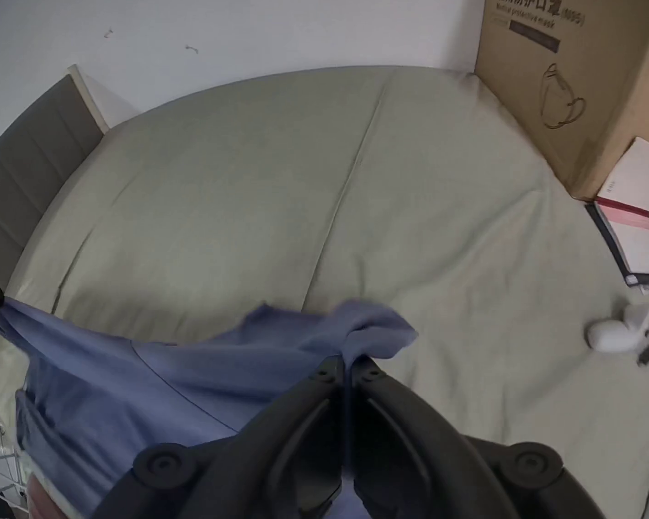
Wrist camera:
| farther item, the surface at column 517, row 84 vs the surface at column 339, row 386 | the surface at column 517, row 84 |
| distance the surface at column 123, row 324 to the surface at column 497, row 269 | 0.468m |
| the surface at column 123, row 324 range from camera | 0.275m |
